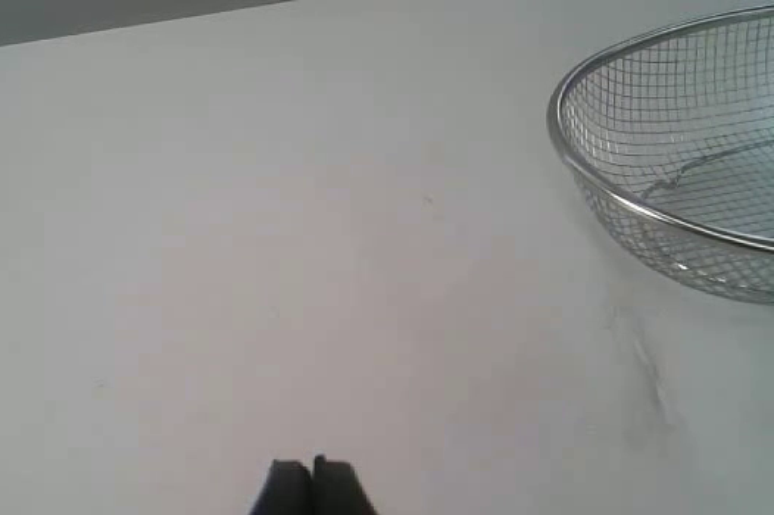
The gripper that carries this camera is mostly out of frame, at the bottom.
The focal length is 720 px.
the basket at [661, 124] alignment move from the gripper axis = Right 207 mm, then up 30 mm.
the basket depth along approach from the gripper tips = 337 mm.
